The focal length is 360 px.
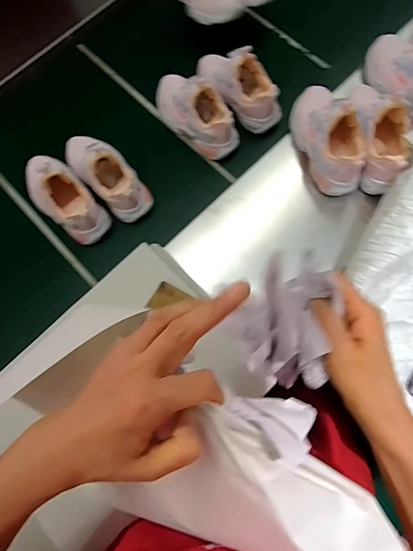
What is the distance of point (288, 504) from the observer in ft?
0.725

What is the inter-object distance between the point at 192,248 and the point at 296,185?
0.211 metres

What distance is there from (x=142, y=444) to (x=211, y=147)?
549 millimetres

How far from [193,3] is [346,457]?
788mm

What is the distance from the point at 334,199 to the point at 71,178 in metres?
0.444

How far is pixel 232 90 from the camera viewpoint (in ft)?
2.120

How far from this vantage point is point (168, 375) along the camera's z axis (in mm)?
221

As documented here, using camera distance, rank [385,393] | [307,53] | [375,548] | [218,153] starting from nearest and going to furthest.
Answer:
1. [375,548]
2. [385,393]
3. [218,153]
4. [307,53]

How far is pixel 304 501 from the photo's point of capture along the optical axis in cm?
22.6

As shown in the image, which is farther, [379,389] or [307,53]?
[307,53]

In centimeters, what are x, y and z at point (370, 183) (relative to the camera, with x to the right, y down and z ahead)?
(27.4, -15.4, 60.0)

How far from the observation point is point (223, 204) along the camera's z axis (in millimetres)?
617

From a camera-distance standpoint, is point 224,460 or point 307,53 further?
point 307,53

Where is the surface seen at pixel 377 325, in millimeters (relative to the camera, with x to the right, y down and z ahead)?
(132, 38, 275)

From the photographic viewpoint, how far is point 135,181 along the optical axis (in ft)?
1.989

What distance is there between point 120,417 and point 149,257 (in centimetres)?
40.2

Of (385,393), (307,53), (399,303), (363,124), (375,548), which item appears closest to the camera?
(375,548)

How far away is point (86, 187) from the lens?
0.605 metres

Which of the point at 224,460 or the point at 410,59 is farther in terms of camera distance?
the point at 410,59

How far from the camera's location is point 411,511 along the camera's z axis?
272 mm

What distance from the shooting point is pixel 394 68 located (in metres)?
0.613

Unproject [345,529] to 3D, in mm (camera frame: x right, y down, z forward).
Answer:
(88, 160, 227)

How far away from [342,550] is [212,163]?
58.2cm
